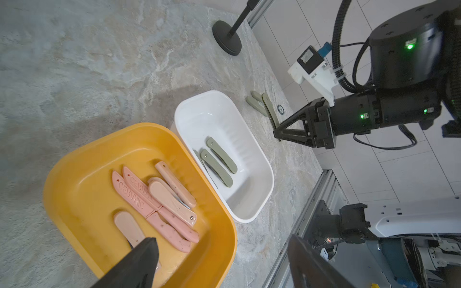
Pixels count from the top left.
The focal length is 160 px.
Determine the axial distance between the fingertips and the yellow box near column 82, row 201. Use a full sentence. Projected onto the approach axis, the distance from the fingertips to the yellow box near column 82, row 201 comes to 3.9 in.
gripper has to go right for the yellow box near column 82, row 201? No
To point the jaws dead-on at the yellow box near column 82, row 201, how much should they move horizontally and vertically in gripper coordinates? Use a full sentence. The alignment correction needed for the yellow box near column 82, row 201 in the end effector's frame is 7.4 in left and 2.6 in down.
